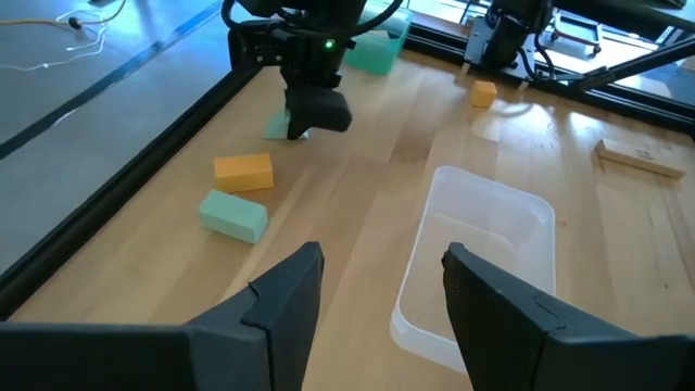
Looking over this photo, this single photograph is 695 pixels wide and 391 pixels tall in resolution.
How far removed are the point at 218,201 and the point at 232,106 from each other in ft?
0.641

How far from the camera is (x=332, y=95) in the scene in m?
0.386

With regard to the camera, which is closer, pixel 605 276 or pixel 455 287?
pixel 455 287

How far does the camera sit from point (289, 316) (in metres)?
0.070

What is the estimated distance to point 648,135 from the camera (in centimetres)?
60.9

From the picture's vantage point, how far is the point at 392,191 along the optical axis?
442mm

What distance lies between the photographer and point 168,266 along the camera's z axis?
0.341m

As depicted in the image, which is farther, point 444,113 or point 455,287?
point 444,113

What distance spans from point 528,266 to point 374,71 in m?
0.410

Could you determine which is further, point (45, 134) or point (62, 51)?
point (62, 51)

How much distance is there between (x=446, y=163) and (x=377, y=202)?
0.428 feet

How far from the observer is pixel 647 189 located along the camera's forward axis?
51.6cm

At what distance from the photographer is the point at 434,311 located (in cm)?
34.6

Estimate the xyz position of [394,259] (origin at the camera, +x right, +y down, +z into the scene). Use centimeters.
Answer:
(4.8, 6.4, 38.0)

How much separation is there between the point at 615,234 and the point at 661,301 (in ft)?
0.298

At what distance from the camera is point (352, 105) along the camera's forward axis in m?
0.545

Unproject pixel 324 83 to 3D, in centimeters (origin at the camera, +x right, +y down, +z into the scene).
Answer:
(-3.1, -13.6, 40.9)
